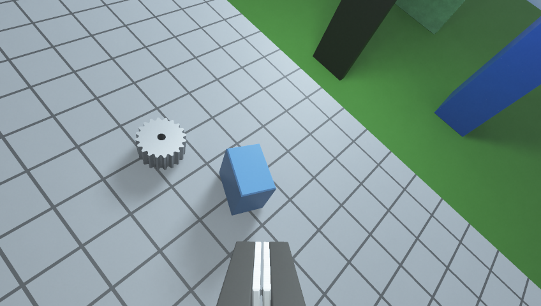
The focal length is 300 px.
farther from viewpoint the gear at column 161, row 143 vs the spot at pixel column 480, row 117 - The spot at pixel column 480, row 117
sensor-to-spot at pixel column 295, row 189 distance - 0.283 metres
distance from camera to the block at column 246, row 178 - 0.224 metres
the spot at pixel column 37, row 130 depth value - 0.243 metres
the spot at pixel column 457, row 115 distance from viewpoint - 1.716 metres
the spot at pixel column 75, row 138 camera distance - 0.248 metres
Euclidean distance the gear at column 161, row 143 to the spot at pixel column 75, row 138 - 0.073 metres
